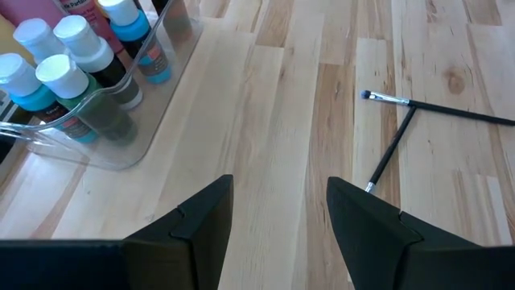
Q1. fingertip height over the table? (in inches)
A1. 5.2

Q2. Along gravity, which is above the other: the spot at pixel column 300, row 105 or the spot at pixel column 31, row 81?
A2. spot at pixel column 31, row 81

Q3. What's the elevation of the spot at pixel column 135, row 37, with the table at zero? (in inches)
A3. 2.7

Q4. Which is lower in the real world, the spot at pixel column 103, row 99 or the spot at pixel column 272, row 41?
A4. spot at pixel column 272, row 41

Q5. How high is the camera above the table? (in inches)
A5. 9.4

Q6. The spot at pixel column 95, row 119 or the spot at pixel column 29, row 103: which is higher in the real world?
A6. spot at pixel column 29, row 103

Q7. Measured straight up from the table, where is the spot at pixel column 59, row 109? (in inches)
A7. 2.4

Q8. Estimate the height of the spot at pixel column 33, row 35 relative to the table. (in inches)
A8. 4.0

